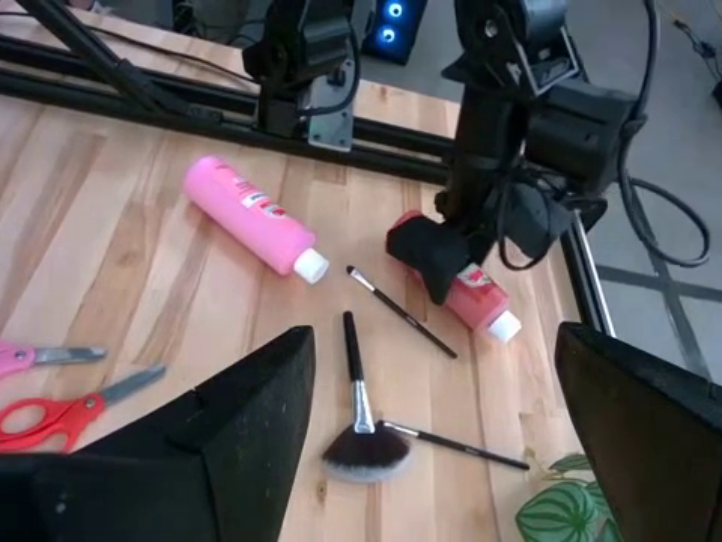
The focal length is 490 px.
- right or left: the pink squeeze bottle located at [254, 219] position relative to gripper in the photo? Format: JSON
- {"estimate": "left"}
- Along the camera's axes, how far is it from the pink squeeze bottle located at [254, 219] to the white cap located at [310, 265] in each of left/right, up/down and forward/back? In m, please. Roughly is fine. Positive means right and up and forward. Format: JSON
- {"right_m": 0.05, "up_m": -0.04, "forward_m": 0.00}
